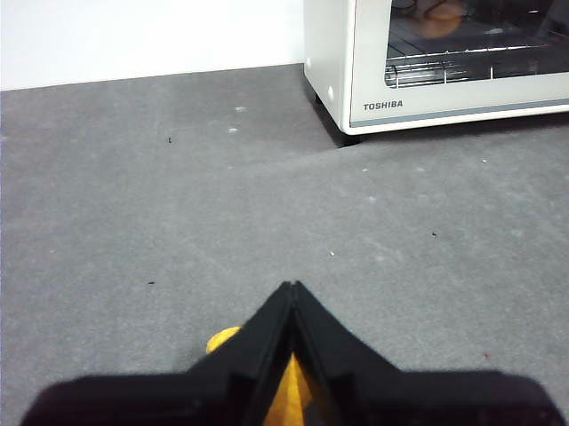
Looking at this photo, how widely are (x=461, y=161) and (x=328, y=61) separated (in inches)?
6.85

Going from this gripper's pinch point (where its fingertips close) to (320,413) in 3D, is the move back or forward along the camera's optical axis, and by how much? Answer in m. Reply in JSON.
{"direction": "back", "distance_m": 0.042}

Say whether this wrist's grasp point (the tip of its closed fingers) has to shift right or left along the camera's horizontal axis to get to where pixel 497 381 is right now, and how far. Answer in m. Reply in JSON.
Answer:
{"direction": "right", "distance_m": 0.027}

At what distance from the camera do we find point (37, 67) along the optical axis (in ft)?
2.145

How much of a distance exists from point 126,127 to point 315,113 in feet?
0.798

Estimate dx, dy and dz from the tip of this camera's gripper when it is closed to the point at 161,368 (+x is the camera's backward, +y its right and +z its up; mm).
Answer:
(-110, -76, -60)

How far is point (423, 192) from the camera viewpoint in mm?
370

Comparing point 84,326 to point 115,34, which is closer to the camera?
point 84,326

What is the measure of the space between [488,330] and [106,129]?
0.479 m

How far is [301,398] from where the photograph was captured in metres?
0.115

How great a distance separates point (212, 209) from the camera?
0.362 meters

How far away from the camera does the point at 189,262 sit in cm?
30.5

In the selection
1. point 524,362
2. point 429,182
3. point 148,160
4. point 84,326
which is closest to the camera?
point 524,362

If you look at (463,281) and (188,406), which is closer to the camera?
(188,406)

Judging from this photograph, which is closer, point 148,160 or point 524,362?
point 524,362

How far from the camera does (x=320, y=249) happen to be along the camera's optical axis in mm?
312

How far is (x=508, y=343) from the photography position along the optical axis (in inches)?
9.38

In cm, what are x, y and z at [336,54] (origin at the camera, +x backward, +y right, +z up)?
(-39.8, 4.4, 15.7)

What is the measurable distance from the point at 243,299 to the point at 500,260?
0.187 m

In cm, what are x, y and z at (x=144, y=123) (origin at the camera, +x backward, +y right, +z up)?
(-52.4, -19.0, 11.7)

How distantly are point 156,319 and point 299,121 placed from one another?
32.8cm

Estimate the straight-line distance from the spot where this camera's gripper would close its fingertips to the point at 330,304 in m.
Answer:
0.149

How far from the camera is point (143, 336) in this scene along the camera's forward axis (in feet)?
0.827

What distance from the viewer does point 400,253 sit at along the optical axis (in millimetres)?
305

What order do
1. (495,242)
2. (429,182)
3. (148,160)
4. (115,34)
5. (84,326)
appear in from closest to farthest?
1. (84,326)
2. (495,242)
3. (429,182)
4. (148,160)
5. (115,34)

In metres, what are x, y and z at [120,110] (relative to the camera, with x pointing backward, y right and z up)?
(-0.565, -0.238, 0.144)

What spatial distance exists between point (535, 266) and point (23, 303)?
35.7 cm
